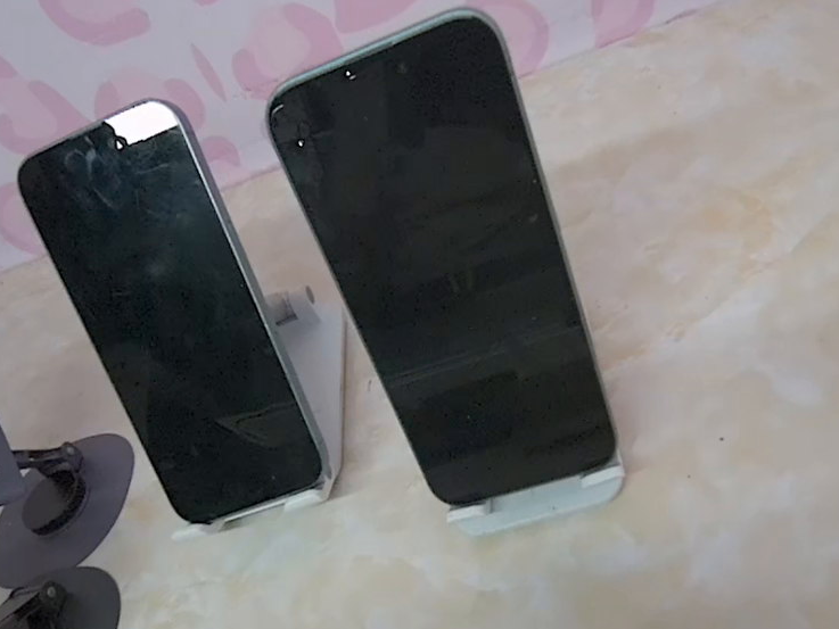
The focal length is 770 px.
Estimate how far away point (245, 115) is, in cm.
53.2
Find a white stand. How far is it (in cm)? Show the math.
Position in the image: (581, 491)
Edge pixels: (458, 527), (623, 476)
Size in the image = sqrt((623 - 458)**2 + (527 - 476)**2) = 173 px
Physical size ~ 6.4 cm
Depth = focal length * physical size / size in the image = 770 * 6.4 / 173 = 28.5 cm
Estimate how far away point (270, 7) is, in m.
0.482
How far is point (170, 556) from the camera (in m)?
0.346
